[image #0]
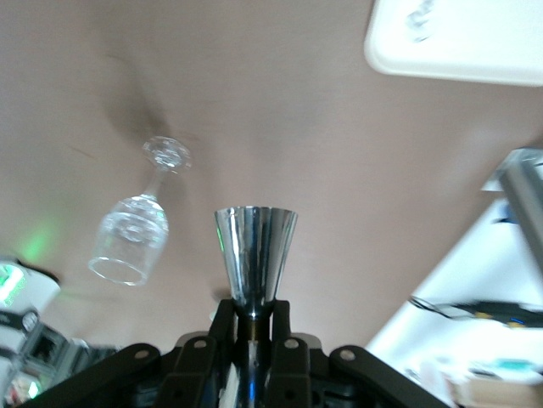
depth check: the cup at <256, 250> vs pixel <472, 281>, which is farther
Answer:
Pixel <472, 281>.
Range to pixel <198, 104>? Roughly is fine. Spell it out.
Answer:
Four hundred seventeen millimetres.
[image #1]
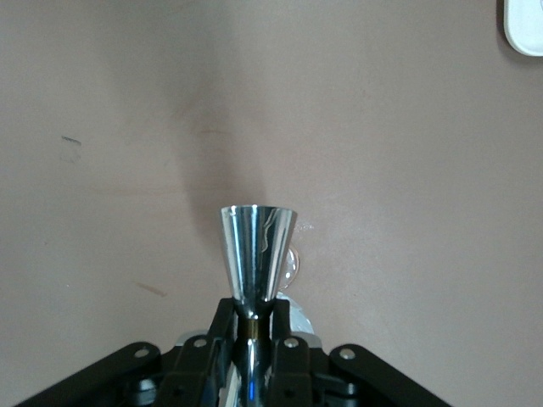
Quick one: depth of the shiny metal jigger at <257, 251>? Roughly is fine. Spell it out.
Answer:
One hundred forty-three millimetres.
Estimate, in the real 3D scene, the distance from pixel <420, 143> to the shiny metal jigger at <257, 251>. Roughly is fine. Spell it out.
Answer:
Two hundred fifty-three millimetres.
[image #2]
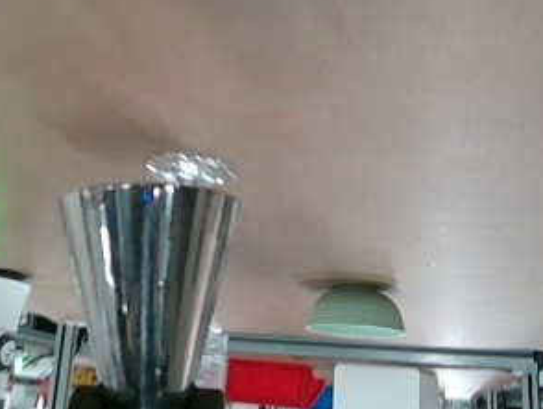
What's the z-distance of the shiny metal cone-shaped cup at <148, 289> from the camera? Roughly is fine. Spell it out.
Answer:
One hundred forty millimetres.
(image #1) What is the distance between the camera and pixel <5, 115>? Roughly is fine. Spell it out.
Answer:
Three hundred twenty-six millimetres.
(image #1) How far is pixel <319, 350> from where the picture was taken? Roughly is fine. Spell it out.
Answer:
One hundred twenty-three millimetres.
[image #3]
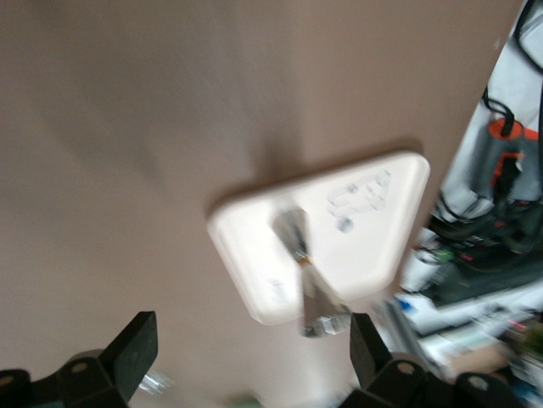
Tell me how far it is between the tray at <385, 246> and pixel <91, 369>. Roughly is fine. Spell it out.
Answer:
Four hundred twelve millimetres.
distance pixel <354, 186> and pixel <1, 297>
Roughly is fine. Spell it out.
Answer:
Three hundred sixty-seven millimetres.
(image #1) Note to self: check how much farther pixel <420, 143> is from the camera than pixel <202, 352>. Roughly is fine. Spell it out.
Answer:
Two hundred fourteen millimetres.
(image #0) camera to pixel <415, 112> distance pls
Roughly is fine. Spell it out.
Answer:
Three hundred ninety-eight millimetres.
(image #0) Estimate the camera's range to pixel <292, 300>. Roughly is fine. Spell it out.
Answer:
Eight hundred seventy-two millimetres.
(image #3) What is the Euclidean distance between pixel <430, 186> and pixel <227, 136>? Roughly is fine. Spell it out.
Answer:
Two hundred fifty-one millimetres.
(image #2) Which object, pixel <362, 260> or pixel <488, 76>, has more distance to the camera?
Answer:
Pixel <362, 260>.
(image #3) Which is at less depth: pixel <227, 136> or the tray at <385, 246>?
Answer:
Pixel <227, 136>.
